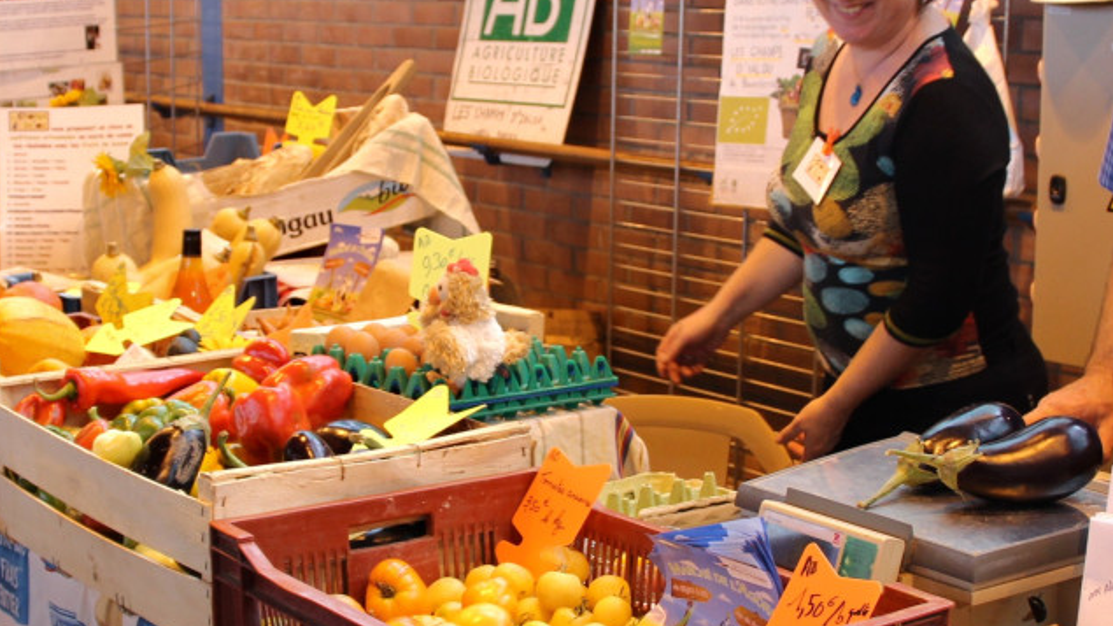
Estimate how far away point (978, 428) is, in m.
1.961
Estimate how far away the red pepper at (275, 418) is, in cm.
226.0
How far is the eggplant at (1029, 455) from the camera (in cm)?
191.0
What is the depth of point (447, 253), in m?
2.424
